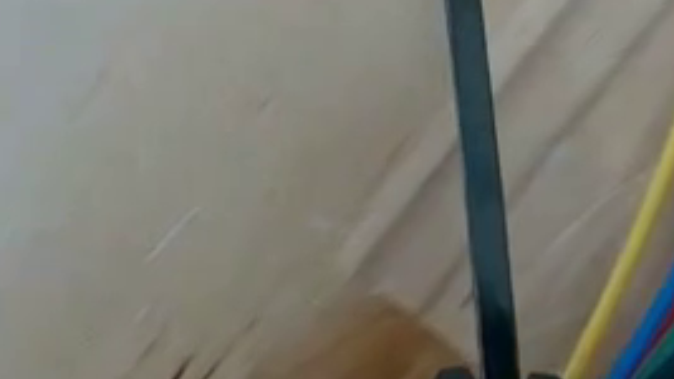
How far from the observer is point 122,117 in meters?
0.130

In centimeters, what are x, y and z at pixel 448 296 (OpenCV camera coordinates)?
(1.8, 1.7, 12.8)

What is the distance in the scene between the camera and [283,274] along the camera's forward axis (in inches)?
5.09

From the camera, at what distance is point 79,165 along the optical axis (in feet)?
0.427

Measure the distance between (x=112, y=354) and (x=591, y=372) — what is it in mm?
76

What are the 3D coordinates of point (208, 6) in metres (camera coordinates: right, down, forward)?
(-0.019, -0.027, 0.129)

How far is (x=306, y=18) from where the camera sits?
0.129 metres

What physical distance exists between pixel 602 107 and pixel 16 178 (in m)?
0.091

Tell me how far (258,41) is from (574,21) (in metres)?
0.049

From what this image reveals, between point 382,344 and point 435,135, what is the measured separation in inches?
1.34

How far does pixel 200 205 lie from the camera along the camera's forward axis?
130mm

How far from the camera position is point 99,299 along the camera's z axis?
130mm

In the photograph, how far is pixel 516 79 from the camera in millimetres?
128

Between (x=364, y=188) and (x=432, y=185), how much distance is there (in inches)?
0.42

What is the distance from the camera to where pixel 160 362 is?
13.0cm

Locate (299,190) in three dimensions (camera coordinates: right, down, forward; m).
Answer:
(-0.006, 0.000, 0.129)

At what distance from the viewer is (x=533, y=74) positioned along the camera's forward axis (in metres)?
0.127

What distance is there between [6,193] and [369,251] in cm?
5.6
